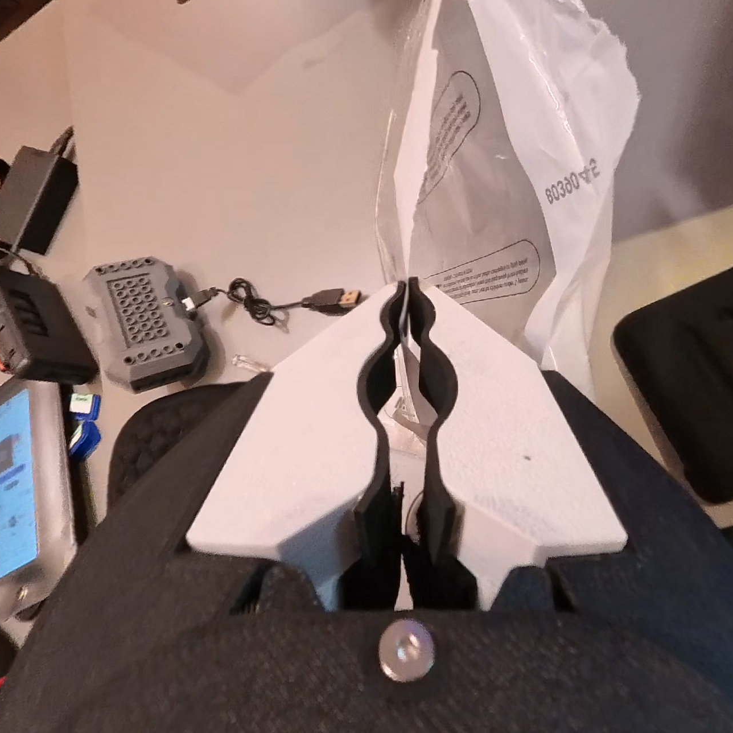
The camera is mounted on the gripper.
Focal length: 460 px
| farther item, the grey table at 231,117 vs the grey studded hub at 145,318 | the grey table |
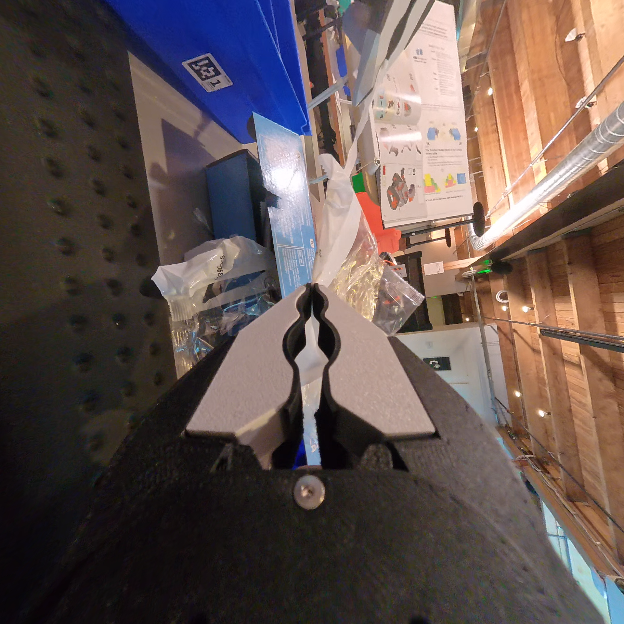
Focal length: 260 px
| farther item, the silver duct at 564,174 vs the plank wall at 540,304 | the plank wall |
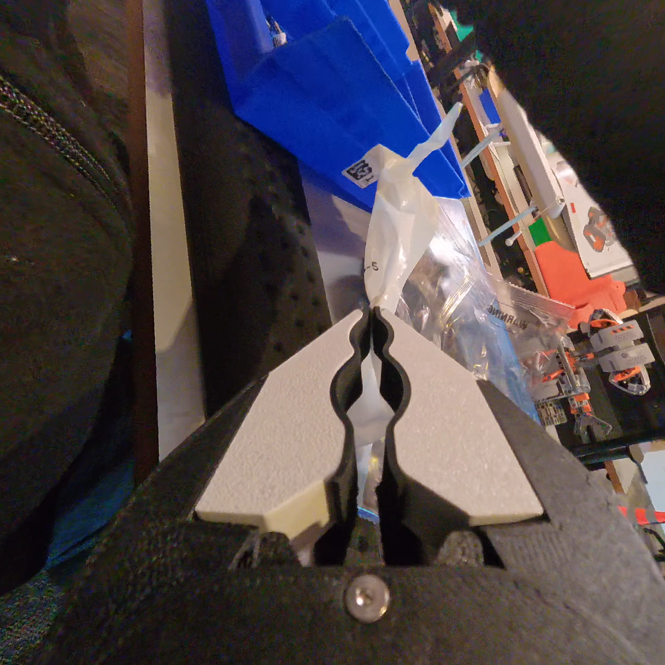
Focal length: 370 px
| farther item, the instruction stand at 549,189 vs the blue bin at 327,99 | the instruction stand |
